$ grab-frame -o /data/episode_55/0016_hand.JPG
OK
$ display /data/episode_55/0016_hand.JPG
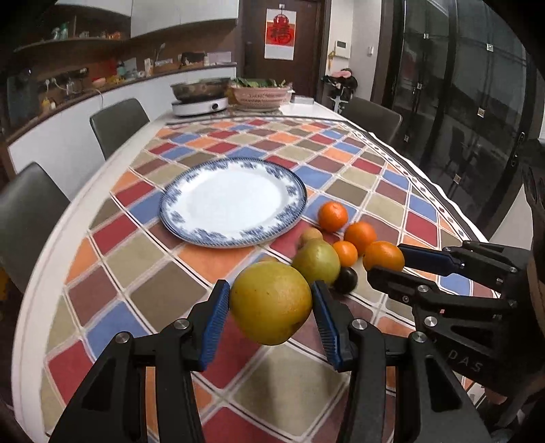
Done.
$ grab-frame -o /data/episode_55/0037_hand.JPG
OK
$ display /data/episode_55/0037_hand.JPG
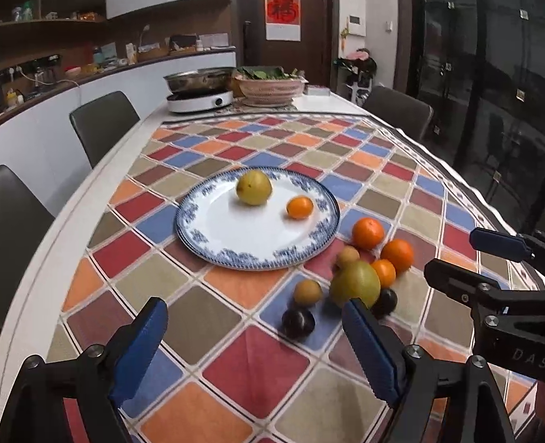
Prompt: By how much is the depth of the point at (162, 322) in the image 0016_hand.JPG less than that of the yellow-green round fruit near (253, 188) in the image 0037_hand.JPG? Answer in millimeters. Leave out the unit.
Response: 153

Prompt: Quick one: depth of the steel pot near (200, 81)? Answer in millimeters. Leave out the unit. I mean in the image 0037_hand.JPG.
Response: 722

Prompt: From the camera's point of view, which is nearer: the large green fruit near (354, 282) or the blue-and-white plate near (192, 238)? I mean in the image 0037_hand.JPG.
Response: large green fruit

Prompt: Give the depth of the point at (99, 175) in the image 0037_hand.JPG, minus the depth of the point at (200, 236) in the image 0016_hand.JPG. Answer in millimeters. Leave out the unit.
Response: 216

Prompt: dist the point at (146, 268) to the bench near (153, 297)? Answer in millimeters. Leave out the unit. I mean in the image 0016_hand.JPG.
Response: 42

